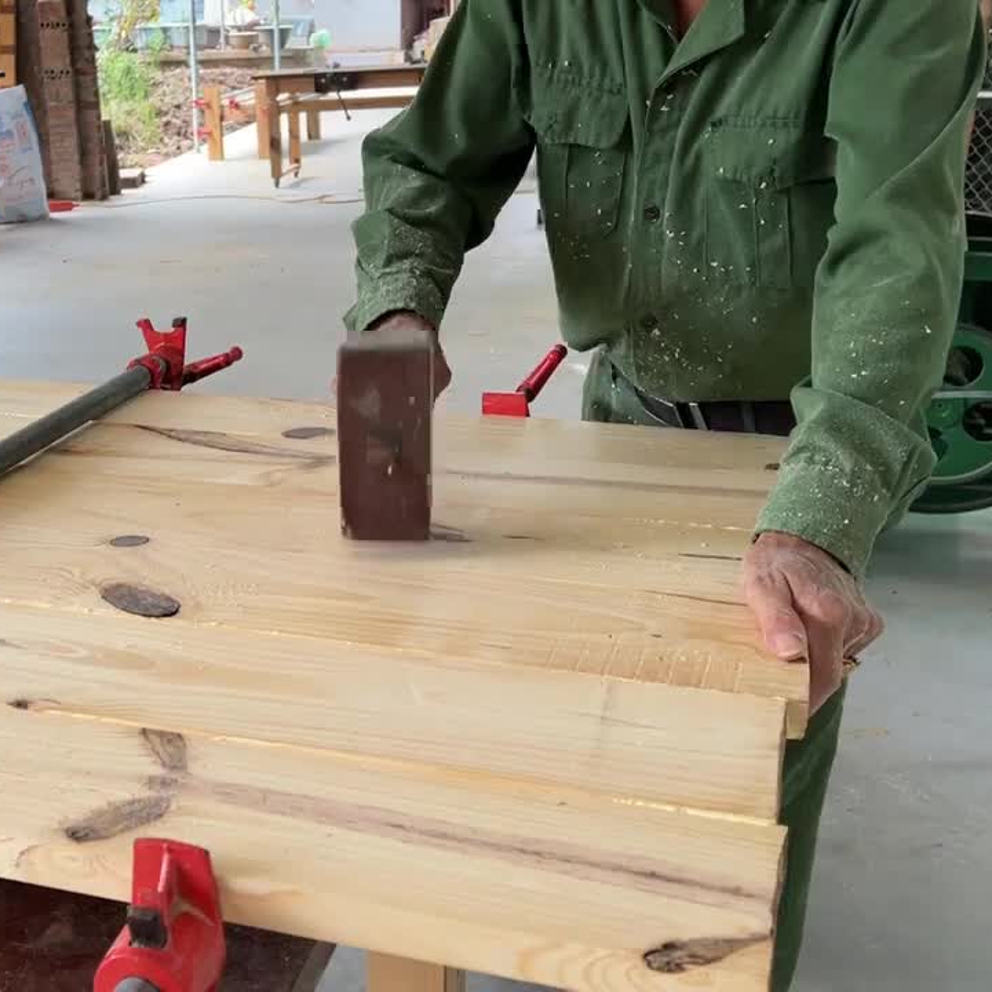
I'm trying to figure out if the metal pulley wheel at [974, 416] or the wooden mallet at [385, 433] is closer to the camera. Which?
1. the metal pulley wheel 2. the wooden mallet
2.
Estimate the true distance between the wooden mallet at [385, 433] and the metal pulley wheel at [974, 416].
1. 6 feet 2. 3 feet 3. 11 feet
1.
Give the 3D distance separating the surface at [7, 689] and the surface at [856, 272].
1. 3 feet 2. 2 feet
2.
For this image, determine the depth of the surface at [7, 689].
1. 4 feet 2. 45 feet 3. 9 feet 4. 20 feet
1.
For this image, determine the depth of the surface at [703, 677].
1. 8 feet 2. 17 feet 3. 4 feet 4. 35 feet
3.
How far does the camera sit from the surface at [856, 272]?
5 feet
